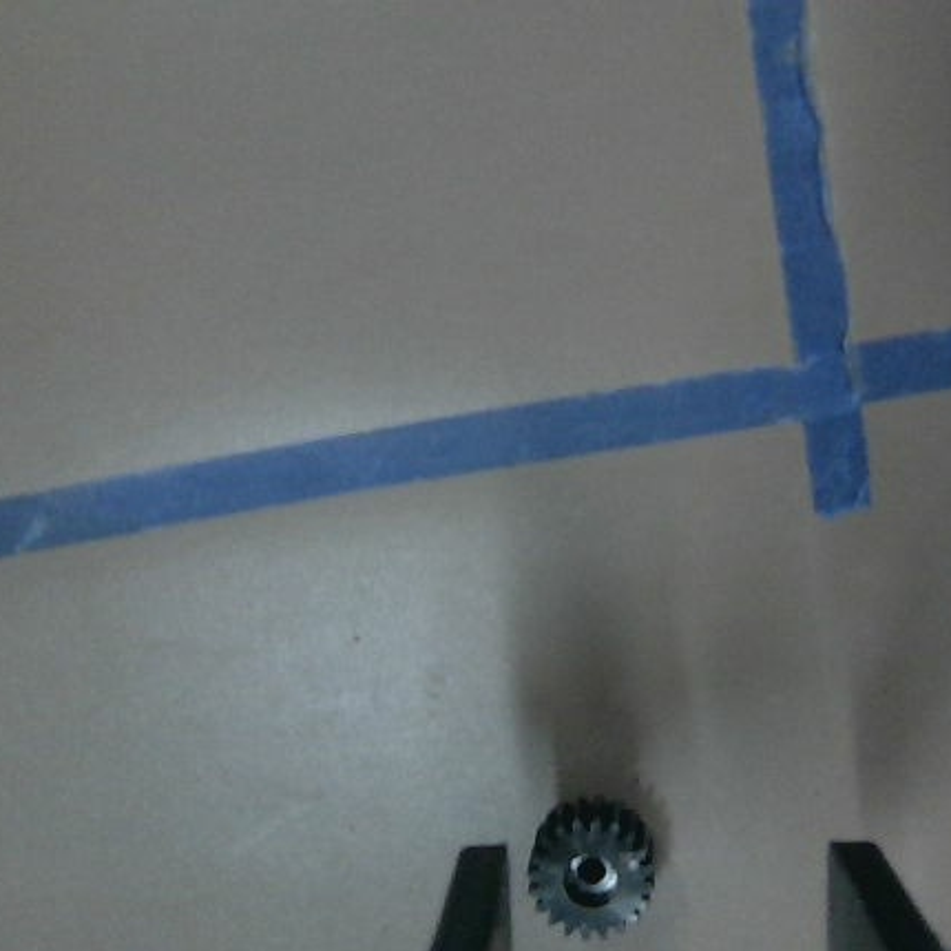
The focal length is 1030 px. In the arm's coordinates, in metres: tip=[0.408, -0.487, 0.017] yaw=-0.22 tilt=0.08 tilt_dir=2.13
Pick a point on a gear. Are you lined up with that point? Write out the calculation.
Gear: pixel (593, 852)
Spot straight below the gripper: (664, 854)
Offset right in the picture: about -0.012 m
Offset up in the picture: about 0.002 m
Picture right, in the arm's axes = (cos(yaw), sin(yaw)) = (cos(-0.22), sin(-0.22)) = (0.976, -0.218)
Picture up, in the arm's axes = (-sin(yaw), cos(yaw)) = (0.218, 0.976)
Move = offset right * picture right + offset up * picture up = -0.012 * (0.976, -0.218) + 0.002 * (0.218, 0.976) = (-0.011, 0.005) m
Goal = tip + move = (0.408, -0.487) + (-0.011, 0.005) = (0.397, -0.482) m
Length of the move = sqrt((-0.011)^2 + 0.005^2) = 0.012 m
Lined up (within 0.02 m)? 0.012 < 0.02, so yes
